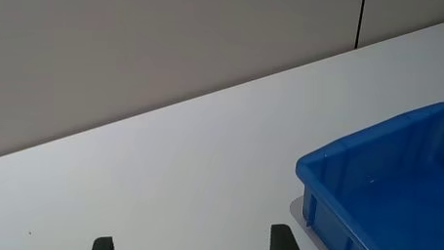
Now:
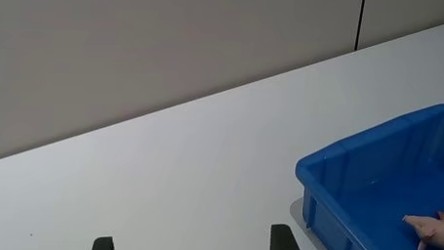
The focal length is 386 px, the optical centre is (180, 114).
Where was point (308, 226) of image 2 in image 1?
[308, 224]
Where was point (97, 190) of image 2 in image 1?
[96, 189]
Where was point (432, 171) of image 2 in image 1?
[432, 170]
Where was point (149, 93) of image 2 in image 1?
[149, 91]
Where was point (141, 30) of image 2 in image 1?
[140, 28]
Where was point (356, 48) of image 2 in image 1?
[356, 46]
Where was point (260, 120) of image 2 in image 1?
[259, 119]
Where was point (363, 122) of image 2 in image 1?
[363, 121]
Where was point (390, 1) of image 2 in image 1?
[390, 0]
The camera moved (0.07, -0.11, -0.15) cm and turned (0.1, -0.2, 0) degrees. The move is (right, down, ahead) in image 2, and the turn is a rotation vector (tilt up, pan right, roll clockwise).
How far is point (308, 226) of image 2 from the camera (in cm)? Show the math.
In image 1: (308, 224)
Lens distortion: small
With the camera's turn undone = (308, 224) rotated by (-0.1, 0.2, 0) degrees = (310, 225)
Shift in x = 310 − 308 = 2 px, too small to triangulate
Depth ≈ 35.5 cm
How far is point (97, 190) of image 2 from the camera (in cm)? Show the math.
In image 1: (96, 189)
Lens distortion: small
With the camera's turn undone = (96, 189) rotated by (-0.1, 0.2, 0) degrees = (97, 190)
Shift in x = 97 − 97 = 0 px, too small to triangulate
Depth ≈ 41.7 cm
